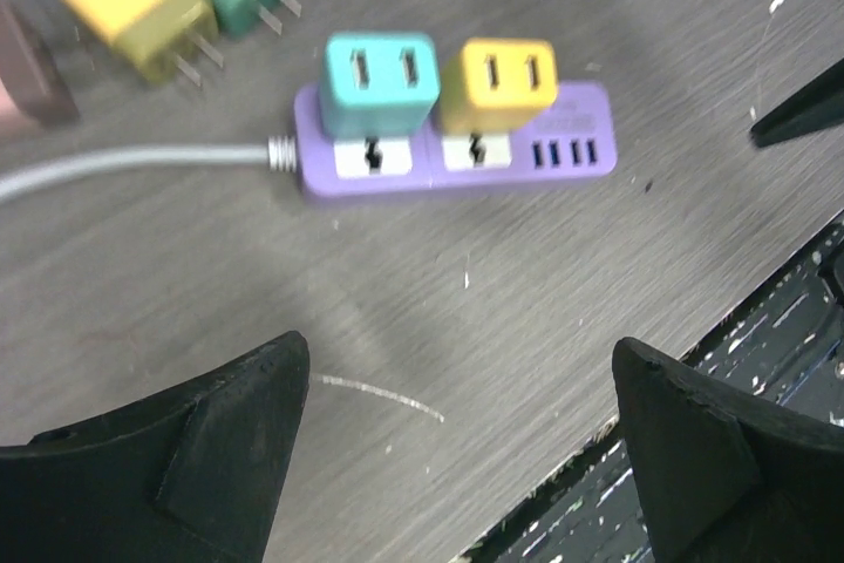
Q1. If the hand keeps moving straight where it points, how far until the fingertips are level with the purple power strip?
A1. The purple power strip: 133 mm.

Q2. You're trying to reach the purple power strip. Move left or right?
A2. I'm going with right.

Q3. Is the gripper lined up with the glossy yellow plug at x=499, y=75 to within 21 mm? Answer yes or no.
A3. No

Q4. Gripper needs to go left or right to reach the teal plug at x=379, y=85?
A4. left

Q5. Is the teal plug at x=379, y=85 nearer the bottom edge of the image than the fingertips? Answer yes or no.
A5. No.

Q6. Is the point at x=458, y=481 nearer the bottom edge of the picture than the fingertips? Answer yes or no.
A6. Yes.

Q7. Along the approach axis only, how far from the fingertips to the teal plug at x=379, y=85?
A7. Around 87 mm to go.

